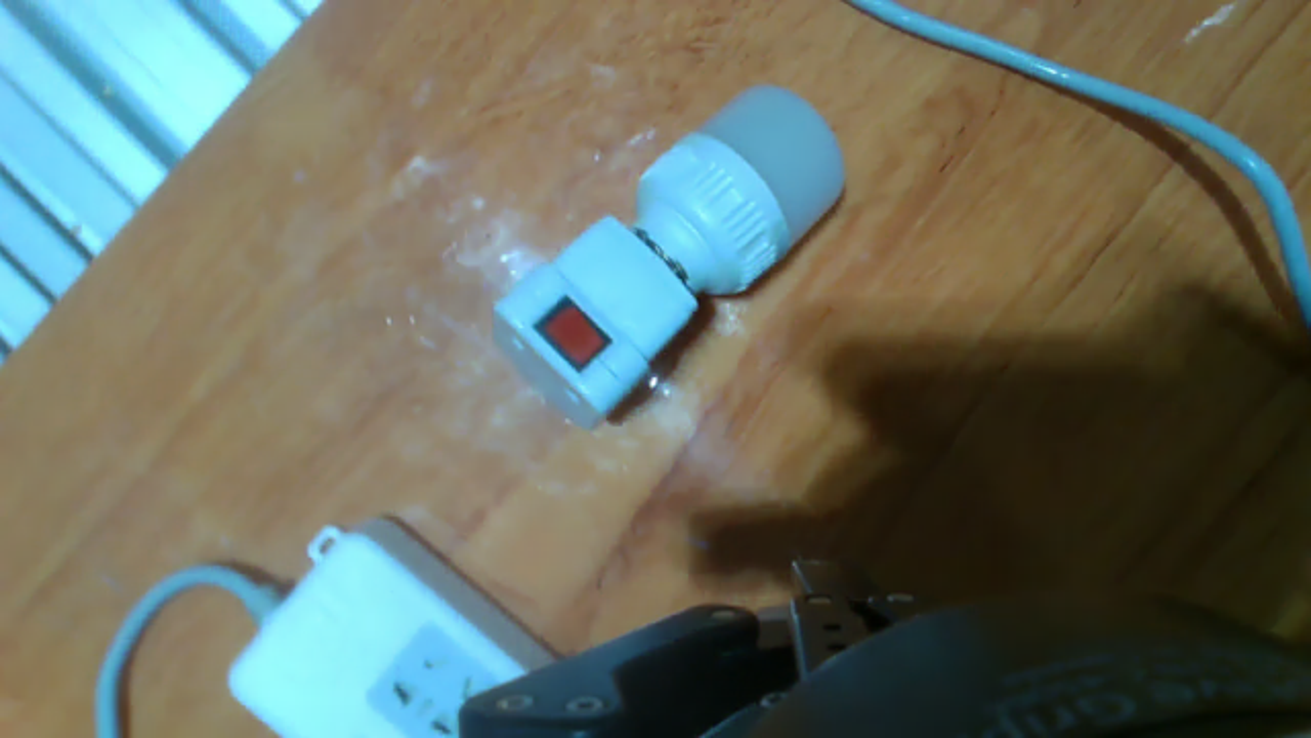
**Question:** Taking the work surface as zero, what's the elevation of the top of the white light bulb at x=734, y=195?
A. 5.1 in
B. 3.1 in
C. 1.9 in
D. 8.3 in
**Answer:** B

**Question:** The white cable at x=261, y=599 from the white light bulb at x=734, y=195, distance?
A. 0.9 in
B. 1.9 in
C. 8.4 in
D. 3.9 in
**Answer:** C

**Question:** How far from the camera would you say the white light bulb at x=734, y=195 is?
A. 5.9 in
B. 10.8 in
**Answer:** B

